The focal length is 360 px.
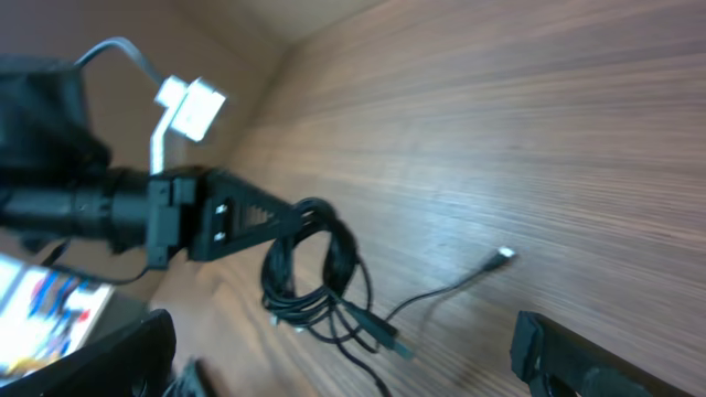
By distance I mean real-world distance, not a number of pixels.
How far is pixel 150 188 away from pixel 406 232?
0.837 feet

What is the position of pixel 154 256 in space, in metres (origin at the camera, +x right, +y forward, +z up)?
(-0.125, 0.229, -0.038)

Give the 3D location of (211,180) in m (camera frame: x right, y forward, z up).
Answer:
(-0.097, 0.251, 0.012)

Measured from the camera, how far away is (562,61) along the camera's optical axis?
34.5cm

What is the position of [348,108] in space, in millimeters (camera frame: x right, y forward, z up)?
(-2, 607, 151)

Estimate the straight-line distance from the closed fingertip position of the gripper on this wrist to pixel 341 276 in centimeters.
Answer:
16.3

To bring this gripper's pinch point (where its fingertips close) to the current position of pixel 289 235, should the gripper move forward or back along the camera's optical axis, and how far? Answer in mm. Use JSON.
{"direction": "forward", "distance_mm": 184}

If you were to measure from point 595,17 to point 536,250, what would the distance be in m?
0.240

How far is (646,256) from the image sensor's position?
0.233 m

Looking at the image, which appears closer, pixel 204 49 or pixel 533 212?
pixel 533 212

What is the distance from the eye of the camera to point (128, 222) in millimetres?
244

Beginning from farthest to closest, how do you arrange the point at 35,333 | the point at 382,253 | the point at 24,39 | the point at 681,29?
the point at 35,333, the point at 24,39, the point at 382,253, the point at 681,29

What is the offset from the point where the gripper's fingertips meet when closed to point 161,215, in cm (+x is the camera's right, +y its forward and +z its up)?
(-12.1, 13.4, 2.3)

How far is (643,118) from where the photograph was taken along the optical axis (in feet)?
0.889

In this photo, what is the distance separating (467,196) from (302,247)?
10.15 inches

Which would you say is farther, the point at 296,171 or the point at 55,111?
the point at 296,171

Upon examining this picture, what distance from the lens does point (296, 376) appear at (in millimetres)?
416

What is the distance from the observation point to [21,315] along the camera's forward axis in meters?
1.683

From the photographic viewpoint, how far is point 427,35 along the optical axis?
53.0cm

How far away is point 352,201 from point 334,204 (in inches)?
1.43

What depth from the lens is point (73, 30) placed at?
748mm

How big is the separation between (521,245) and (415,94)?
270 mm

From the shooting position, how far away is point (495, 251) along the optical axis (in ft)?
1.014

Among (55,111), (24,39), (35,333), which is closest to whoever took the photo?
(55,111)

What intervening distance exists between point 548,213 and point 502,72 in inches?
7.22

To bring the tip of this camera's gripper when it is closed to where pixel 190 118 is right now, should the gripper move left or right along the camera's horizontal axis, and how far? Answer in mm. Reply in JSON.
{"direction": "left", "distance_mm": 110}
